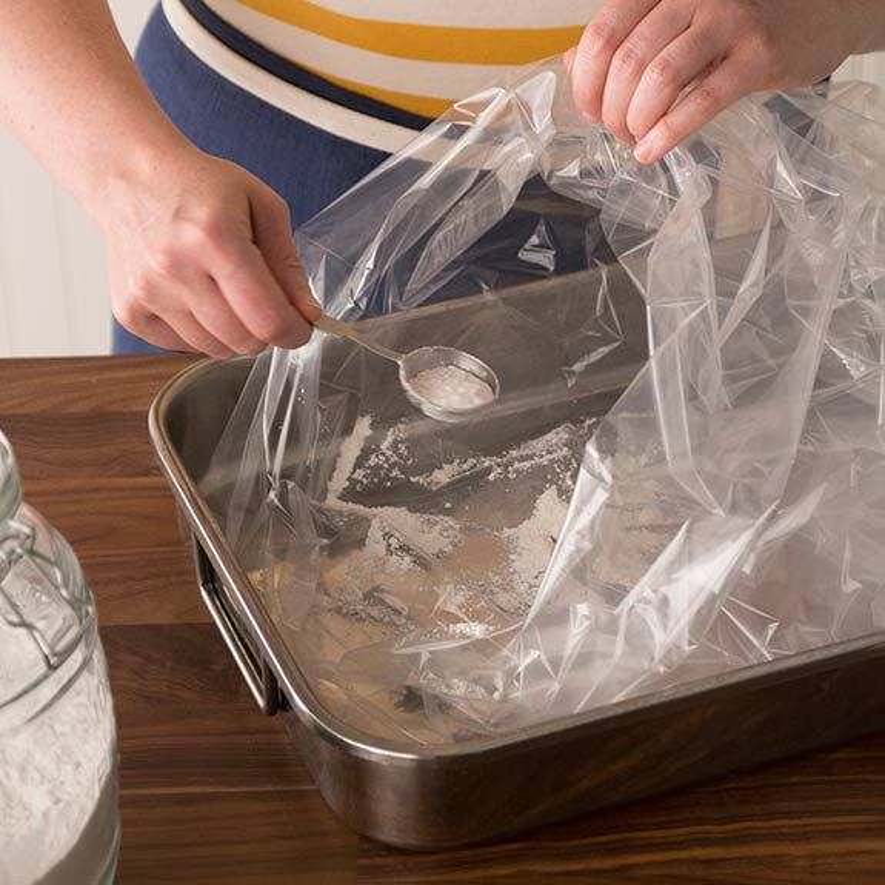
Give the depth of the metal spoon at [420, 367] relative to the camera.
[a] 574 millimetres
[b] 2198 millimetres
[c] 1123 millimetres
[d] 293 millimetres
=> [c]
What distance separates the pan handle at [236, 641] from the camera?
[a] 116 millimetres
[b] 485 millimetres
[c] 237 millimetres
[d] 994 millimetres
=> [d]
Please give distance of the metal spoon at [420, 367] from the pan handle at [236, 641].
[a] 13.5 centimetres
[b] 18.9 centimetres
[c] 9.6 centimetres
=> [b]
